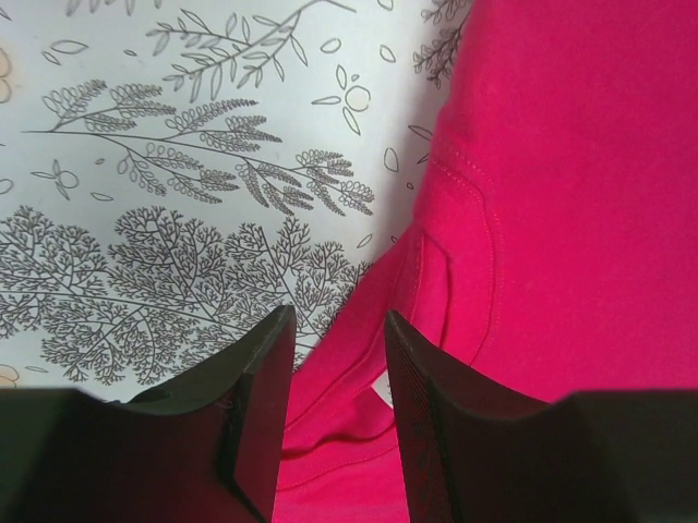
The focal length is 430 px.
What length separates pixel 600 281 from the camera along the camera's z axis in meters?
0.188

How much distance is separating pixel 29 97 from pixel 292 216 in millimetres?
86

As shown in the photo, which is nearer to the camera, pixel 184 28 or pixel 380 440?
pixel 184 28

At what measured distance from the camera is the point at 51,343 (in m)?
0.162

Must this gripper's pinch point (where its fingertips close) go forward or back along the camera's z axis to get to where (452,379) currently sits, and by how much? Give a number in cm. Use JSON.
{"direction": "back", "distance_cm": 6.5}

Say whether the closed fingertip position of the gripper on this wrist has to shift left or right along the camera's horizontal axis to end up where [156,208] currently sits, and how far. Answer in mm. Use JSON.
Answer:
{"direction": "left", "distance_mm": 61}

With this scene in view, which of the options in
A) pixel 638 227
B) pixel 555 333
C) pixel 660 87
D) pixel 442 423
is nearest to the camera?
pixel 442 423

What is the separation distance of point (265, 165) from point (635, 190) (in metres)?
0.145

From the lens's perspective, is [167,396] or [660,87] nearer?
[167,396]

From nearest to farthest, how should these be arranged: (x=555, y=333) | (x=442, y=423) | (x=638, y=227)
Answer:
(x=442, y=423), (x=638, y=227), (x=555, y=333)

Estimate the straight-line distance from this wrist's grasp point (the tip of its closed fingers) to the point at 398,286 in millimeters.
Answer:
29

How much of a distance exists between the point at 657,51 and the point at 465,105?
0.244 ft

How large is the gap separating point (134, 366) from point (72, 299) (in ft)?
0.120

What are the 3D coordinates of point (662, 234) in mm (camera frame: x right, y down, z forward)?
(138, -13, 181)

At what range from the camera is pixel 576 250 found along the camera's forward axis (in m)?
0.177

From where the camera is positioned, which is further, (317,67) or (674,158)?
(674,158)

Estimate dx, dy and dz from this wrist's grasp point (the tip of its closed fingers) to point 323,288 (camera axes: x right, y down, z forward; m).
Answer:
(-0.005, -0.009, 0.020)

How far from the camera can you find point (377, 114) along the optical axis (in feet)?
0.466

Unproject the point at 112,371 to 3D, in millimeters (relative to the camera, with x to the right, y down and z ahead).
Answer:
(-92, 43, 172)

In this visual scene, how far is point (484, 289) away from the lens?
17.4cm

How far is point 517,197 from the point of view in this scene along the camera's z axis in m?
0.157

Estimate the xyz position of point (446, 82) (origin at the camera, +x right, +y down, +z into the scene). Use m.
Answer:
(0.035, -0.061, 0.141)

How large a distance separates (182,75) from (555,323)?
18.1cm

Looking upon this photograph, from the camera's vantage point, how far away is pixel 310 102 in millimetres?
137

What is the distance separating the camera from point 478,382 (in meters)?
0.082

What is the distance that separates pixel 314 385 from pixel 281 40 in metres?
0.134

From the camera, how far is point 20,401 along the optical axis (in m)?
0.033
